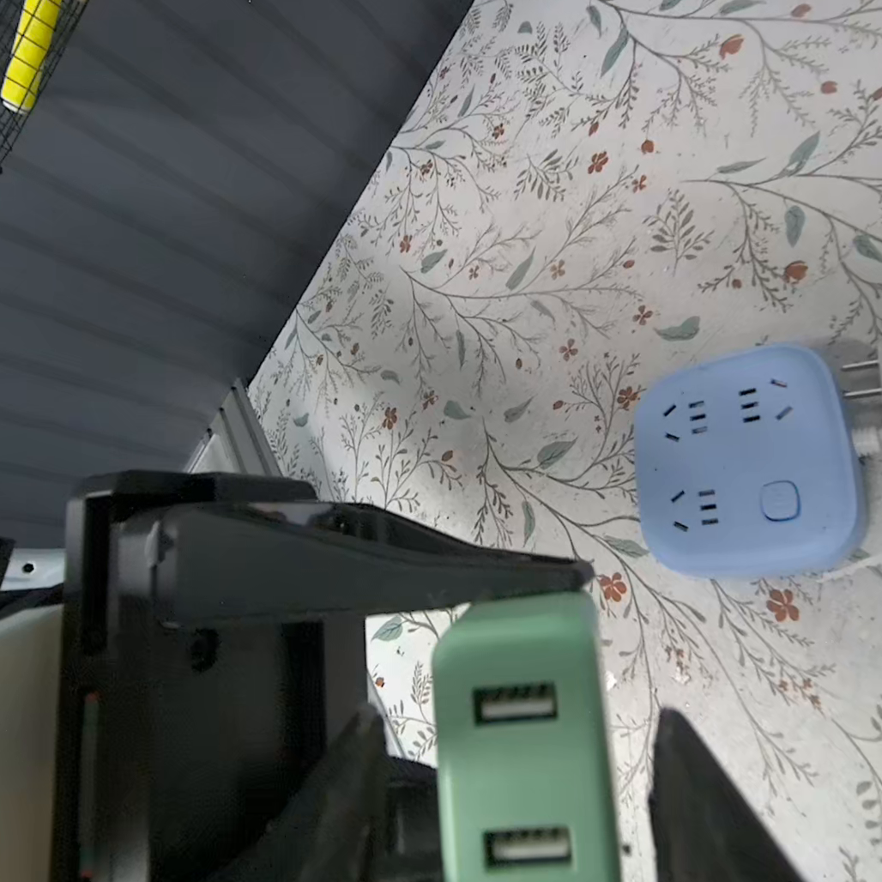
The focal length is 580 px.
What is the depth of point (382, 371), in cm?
51.5
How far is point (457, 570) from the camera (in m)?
0.110
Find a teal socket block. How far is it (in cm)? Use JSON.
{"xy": [528, 812], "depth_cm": 8.1}
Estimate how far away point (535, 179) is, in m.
0.455
